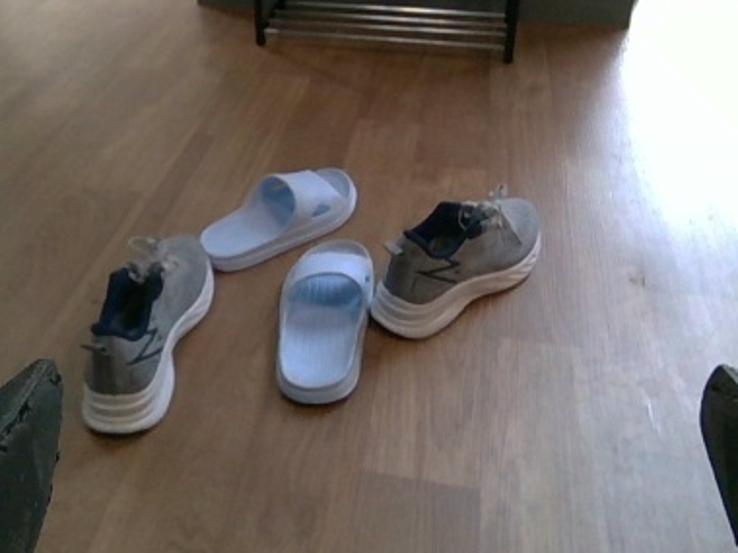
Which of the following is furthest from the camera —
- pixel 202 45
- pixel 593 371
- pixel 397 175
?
pixel 202 45

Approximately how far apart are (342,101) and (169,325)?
676mm

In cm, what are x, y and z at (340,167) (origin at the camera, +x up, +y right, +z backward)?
(16.2, -4.3, -114.3)

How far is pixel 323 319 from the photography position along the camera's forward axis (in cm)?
82.2

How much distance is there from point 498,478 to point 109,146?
785mm

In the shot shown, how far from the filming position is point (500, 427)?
75.2cm

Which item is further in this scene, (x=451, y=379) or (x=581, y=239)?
(x=581, y=239)

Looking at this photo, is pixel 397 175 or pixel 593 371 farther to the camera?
pixel 397 175

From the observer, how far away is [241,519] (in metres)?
0.664

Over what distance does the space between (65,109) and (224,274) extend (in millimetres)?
570

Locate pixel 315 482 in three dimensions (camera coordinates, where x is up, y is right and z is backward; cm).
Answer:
(-18.0, -4.8, -69.6)

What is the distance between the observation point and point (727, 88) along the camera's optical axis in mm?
1410

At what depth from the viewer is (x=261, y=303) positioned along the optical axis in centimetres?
86.9

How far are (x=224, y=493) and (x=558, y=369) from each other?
0.358 m

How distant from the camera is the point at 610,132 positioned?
125.2 cm

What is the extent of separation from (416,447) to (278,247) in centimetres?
31.2

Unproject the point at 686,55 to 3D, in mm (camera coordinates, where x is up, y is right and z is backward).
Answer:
(437, 623, -1527)

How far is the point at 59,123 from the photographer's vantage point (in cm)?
121.1

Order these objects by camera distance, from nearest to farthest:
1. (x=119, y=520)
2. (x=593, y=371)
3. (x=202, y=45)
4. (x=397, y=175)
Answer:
1. (x=119, y=520)
2. (x=593, y=371)
3. (x=397, y=175)
4. (x=202, y=45)

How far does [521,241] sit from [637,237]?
0.700 ft

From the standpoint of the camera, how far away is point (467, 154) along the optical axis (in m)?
1.181

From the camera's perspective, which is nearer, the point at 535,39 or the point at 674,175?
the point at 674,175

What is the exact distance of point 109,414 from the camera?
712 mm
